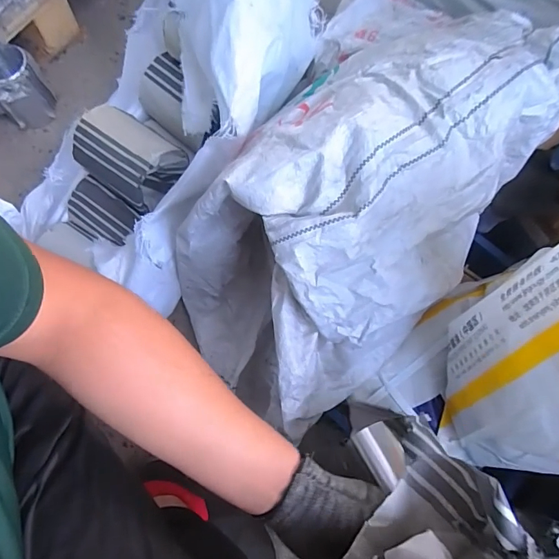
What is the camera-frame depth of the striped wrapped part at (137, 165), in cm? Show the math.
Opposite edges: (78, 121), (171, 188)
Physical size across the line of sight: about 20.4 cm
Apparent size = sqrt((171 - 78)^2 + (188 - 121)^2) = 115 px
Focal length: about 410 px
Depth = focal length * physical size / apparent size = 410 * 20.4 / 115 = 72.7 cm
